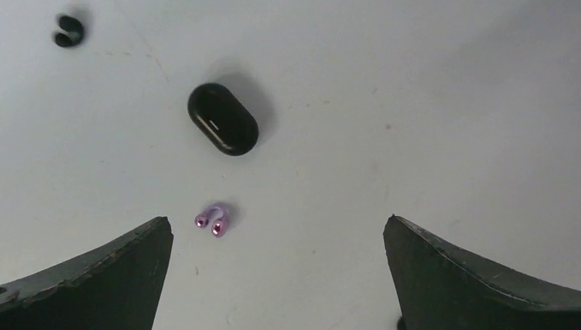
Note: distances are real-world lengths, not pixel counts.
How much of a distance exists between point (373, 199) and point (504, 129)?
128 millimetres

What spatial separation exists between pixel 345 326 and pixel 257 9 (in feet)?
0.953

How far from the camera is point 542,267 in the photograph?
334mm

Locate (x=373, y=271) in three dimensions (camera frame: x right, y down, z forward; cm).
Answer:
(7.5, 9.6, 33.1)

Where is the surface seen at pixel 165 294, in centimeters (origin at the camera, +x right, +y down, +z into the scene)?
(-11.5, 11.9, 32.8)

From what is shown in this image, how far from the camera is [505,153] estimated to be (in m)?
0.327

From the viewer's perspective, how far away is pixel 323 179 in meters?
0.325

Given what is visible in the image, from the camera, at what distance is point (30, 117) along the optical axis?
31.6cm

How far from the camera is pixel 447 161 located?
0.326m

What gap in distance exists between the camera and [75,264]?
3.55 inches

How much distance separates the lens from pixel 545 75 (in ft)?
1.064

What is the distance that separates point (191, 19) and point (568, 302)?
1.047 feet

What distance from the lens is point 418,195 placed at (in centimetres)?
32.8

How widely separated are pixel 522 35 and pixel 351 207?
206 millimetres

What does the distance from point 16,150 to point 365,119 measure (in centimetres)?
31.0

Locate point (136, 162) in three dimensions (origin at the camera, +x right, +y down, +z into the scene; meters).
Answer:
(-0.136, -0.002, 0.320)

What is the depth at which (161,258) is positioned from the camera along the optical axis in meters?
0.134

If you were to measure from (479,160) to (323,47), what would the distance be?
0.553 feet
